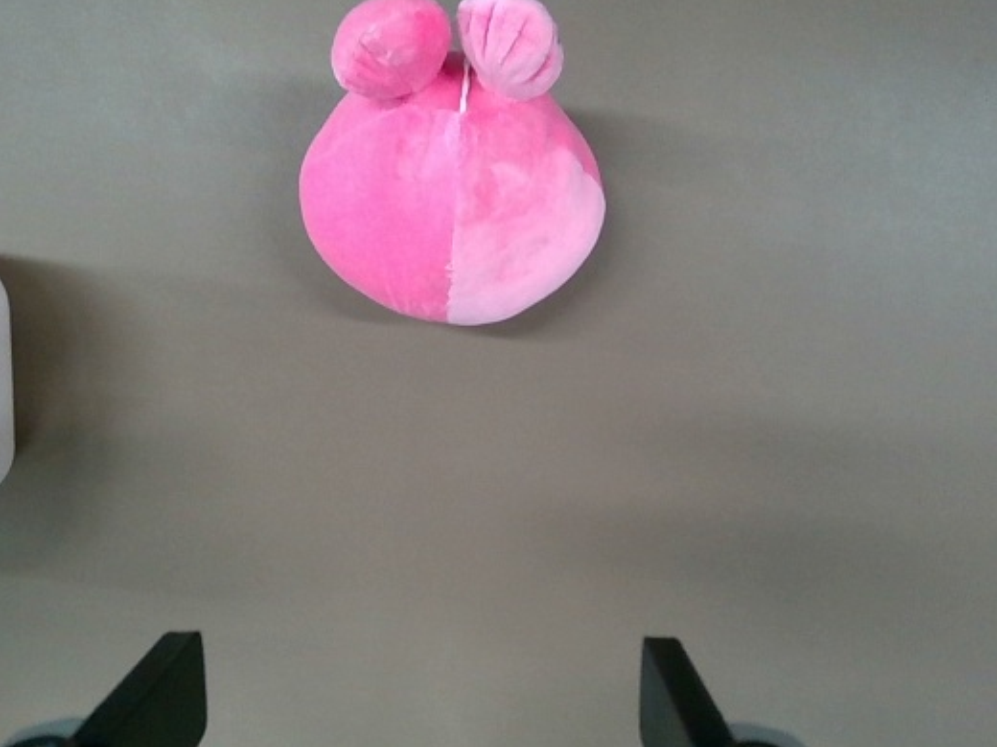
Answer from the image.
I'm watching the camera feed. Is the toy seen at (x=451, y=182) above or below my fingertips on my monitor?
In the frame, the toy seen at (x=451, y=182) is above the fingertips.
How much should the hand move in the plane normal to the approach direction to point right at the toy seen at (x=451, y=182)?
Shift 2 mm to the left and 138 mm up.
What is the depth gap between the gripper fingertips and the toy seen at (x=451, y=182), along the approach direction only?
Roughly 237 mm ahead of the tips.
